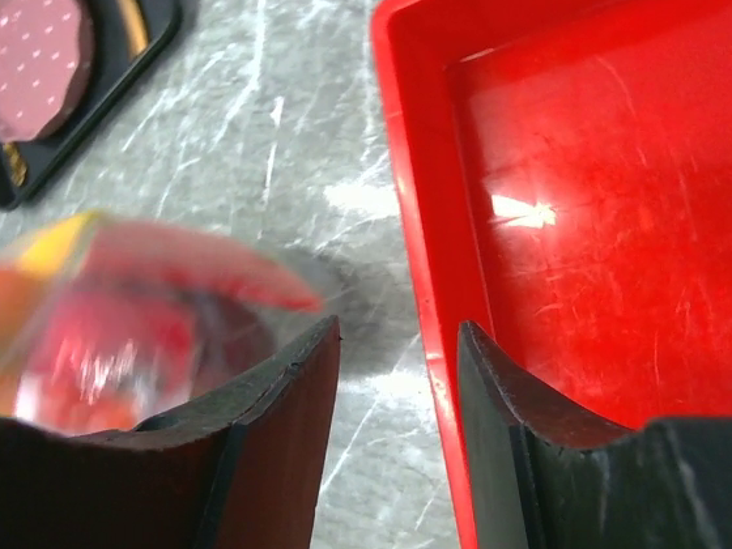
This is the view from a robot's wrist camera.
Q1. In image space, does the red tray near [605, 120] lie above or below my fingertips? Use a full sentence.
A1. The red tray near [605, 120] appears above the fingertips in the shot.

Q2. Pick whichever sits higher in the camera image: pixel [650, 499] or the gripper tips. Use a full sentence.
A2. In the camera image, the gripper tips appear higher than pixel [650, 499].

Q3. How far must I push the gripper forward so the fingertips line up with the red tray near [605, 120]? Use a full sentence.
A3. The fingertips would draw level with the red tray near [605, 120] after a forward move of 8 inches.

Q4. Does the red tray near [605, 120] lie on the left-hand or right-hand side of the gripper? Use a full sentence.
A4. In the photo, the red tray near [605, 120] is found to the right of the gripper.

